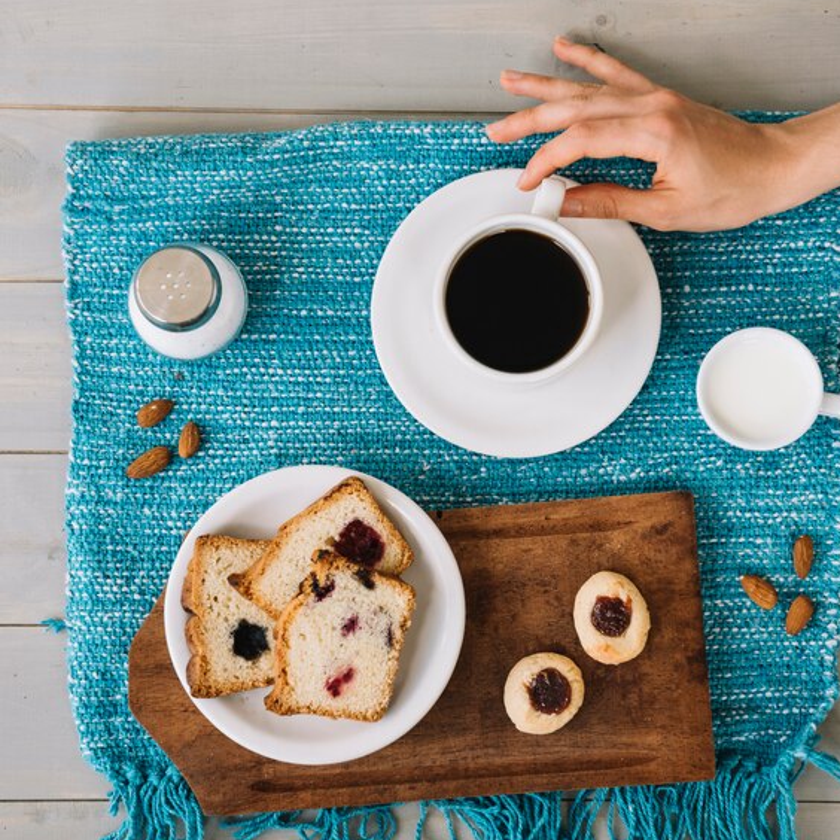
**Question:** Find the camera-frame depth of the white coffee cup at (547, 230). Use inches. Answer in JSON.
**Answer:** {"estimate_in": 26.7}

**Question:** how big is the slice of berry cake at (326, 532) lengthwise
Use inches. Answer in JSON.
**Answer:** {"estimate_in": 3.2}

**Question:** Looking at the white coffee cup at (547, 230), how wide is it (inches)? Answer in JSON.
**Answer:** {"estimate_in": 3.1}

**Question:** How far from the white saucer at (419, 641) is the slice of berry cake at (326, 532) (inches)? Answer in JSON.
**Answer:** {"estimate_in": 2.9}

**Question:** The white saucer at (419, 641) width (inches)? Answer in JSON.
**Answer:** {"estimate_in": 6.0}

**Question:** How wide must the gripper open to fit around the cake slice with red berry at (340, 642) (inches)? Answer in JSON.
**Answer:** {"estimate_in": 2.5}

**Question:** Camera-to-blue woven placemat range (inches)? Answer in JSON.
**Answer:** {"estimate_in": 29.8}

